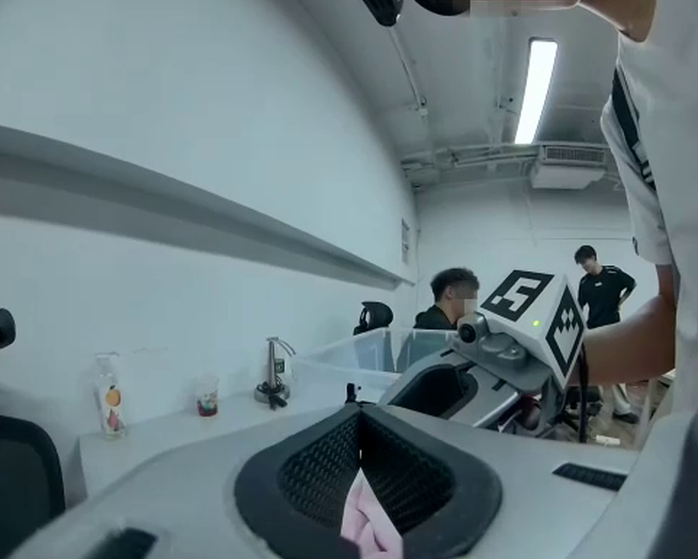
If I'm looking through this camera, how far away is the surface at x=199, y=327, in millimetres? 715 mm
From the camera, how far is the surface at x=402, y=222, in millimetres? 2676 mm
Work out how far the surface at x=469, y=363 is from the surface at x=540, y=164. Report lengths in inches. 134.4 in
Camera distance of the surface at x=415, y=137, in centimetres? 237.6 cm
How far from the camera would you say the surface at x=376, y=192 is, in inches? 75.7 in
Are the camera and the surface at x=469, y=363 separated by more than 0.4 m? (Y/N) N
